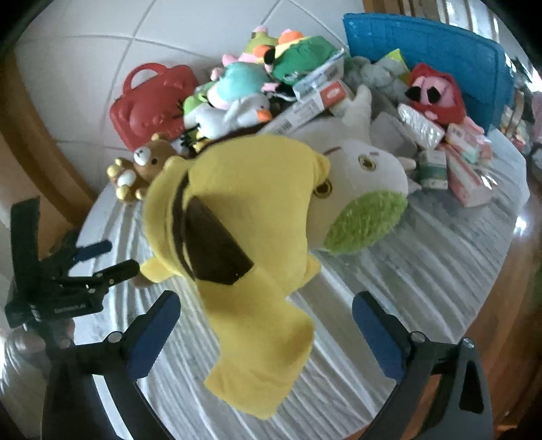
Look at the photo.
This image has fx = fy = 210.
- Guess how far point (148,357) is from the lens. Roughly is fine.
- 7 cm
- Point (372,332) and point (350,100): which one is nearer to the camera?
- Point (372,332)
- What's the spatial distance between point (358,281) and point (350,100)? Roughly is fine.
- 23 cm
- 40 cm: is point (368,135) farther than that from the camera?
- Nope
